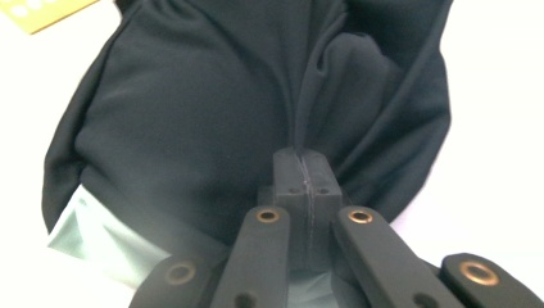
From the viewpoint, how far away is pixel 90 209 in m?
0.13

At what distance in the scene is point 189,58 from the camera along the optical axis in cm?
16.5

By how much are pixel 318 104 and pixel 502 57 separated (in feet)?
0.39

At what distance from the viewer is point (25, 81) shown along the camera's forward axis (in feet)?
0.82

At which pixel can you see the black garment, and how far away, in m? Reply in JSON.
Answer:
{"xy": [194, 116], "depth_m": 0.144}

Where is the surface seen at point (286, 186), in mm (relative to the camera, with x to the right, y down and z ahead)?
(5, 10, 84)

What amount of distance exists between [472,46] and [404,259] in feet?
0.57

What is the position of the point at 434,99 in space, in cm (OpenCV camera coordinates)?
(8.4, -2.8, 14.4)

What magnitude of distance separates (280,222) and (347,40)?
116 mm

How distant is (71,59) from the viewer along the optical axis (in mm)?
254

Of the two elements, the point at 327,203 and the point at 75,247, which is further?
the point at 75,247

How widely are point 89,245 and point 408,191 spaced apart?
0.458 feet

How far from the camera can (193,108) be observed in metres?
0.15

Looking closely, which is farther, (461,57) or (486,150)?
(461,57)

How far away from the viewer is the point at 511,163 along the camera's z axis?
0.13 metres

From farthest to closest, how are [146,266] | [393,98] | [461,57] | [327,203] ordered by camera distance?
[461,57]
[393,98]
[146,266]
[327,203]

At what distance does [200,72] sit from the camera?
161 mm

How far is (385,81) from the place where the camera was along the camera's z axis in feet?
0.46
